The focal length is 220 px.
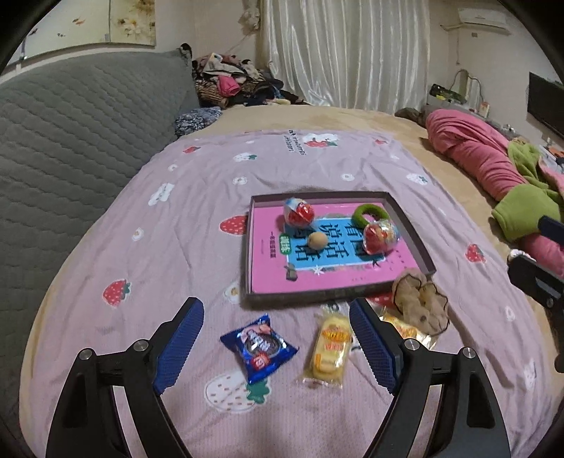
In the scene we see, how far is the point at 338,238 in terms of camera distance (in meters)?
0.387

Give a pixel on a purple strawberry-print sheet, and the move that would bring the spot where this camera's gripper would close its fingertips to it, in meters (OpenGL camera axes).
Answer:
(176, 247), offset (-0.190, 0.024, -0.246)

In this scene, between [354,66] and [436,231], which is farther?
[354,66]

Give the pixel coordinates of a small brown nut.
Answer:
(317, 240)

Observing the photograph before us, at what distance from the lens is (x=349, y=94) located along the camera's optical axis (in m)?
2.050

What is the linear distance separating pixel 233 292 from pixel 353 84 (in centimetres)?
271.2

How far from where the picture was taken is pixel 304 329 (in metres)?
0.274

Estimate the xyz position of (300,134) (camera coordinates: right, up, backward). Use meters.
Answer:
(0.085, 0.420, -0.781)

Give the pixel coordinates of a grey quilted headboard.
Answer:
(71, 141)

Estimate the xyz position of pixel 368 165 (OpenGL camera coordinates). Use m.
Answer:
(0.264, 0.224, -0.573)

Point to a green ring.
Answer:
[367, 209]

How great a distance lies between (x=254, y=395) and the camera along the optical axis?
0.204 m

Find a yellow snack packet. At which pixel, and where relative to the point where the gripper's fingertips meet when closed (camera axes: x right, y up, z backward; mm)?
(330, 349), offset (60, -90, -94)

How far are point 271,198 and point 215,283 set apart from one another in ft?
0.702

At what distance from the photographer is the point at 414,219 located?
1.354 ft

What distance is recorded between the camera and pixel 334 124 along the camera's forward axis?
95.5 centimetres

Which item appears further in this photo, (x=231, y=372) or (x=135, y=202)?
(x=135, y=202)

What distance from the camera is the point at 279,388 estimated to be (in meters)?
0.212

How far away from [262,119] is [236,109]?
472 millimetres

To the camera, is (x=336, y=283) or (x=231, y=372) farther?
(x=336, y=283)

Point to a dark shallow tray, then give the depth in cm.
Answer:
(412, 233), 35.9 cm

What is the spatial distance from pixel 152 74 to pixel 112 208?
84.2 cm

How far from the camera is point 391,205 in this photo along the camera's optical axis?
43.2 cm
